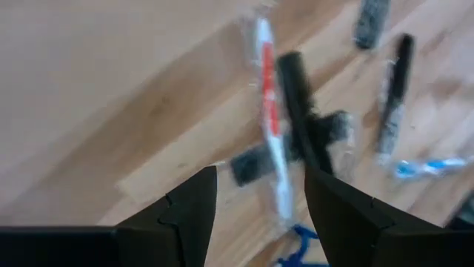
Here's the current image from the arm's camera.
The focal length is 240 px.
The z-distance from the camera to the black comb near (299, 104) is 0.203 meters.
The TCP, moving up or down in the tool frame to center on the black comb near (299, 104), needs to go 0.011 meters up.
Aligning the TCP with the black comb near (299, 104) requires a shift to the right.
